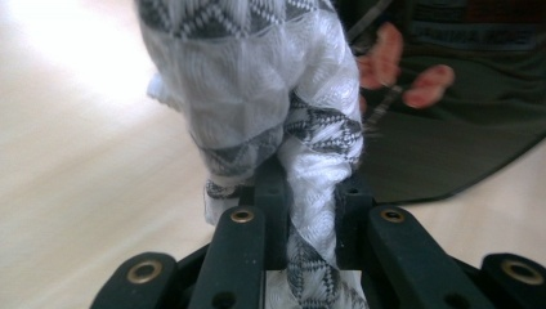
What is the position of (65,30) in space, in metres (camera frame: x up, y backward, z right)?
(0.115, -0.256, -0.193)

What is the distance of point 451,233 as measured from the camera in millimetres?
166

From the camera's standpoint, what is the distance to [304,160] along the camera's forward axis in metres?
0.08

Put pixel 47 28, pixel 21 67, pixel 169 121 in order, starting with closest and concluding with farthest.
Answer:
pixel 169 121 < pixel 21 67 < pixel 47 28

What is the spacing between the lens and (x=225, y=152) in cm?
8.0

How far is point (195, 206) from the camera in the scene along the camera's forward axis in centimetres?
15.7

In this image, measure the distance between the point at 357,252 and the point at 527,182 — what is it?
0.20m

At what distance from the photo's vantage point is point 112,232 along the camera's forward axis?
14.3 centimetres

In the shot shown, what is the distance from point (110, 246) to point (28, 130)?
106 mm

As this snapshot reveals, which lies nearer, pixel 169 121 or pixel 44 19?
pixel 169 121

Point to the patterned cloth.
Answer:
(258, 83)

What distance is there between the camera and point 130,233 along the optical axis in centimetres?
14.4

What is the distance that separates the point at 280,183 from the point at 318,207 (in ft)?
0.04

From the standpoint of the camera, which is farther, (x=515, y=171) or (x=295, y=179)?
(x=515, y=171)

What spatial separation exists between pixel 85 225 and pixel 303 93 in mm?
135

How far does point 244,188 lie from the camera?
0.09m

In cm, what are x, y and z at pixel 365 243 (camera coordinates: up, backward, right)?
(-2.5, -7.7, 2.5)

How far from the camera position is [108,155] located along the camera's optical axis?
17.3cm
